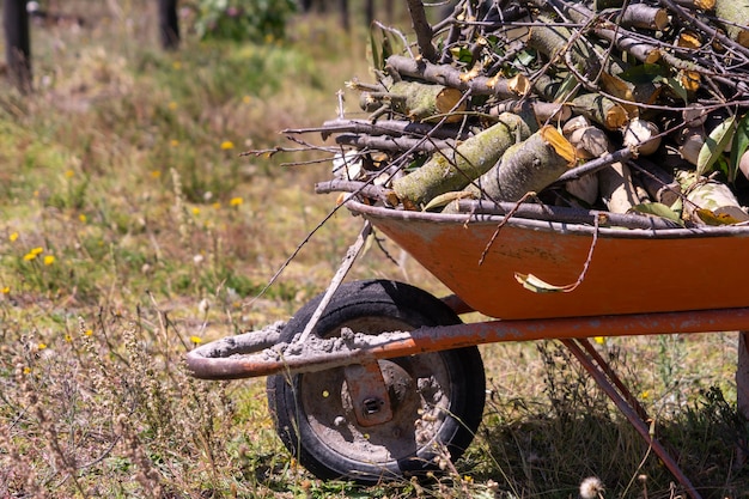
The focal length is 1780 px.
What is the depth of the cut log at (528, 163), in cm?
439.5
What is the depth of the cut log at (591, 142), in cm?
450.4
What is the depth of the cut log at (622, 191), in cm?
460.9
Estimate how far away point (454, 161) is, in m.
4.72
